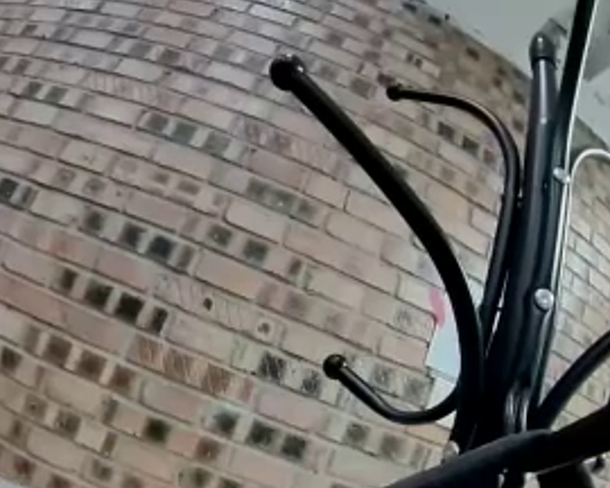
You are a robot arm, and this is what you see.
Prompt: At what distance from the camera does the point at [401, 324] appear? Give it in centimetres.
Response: 64.8 centimetres

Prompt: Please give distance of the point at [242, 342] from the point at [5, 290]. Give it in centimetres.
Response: 47.1 centimetres

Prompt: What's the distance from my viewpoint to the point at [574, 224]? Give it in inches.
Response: 33.8 inches

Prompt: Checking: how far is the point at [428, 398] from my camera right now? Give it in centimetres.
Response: 61.4 centimetres

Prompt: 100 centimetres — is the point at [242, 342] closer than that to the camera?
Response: Yes

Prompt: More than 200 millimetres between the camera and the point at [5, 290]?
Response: Yes

